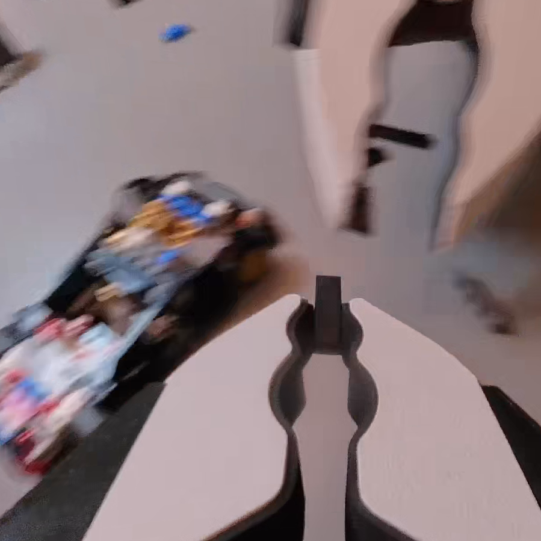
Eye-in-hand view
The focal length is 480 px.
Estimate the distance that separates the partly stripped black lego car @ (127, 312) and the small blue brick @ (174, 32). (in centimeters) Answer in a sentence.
The real-world distance between the partly stripped black lego car @ (127, 312) and the small blue brick @ (174, 32) is approximately 22.1 cm.
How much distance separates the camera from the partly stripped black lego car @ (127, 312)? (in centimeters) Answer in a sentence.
The partly stripped black lego car @ (127, 312) lies at roughly 22.1 cm from the camera.
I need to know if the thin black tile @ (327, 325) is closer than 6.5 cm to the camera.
no
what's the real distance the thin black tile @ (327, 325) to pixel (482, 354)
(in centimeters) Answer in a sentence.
The straight-line distance between the thin black tile @ (327, 325) and pixel (482, 354) is 9.5 cm.
